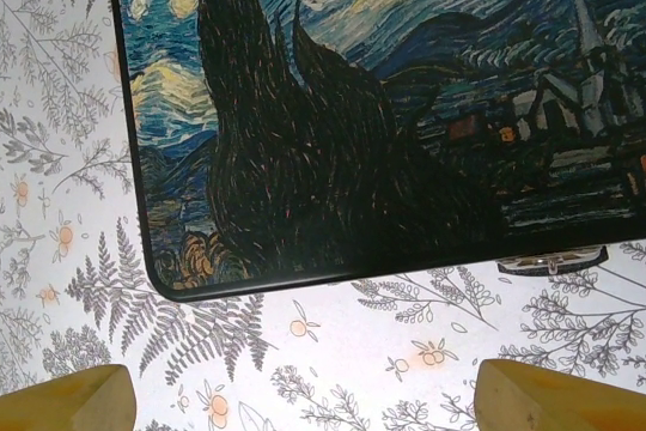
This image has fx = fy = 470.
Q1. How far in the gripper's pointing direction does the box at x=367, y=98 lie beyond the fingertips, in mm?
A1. Around 53 mm to go.

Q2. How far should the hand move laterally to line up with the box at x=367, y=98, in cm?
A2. 1.7 cm to the right, roughly.

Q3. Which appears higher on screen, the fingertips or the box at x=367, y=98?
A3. In the camera image, the box at x=367, y=98 appears higher than the fingertips.

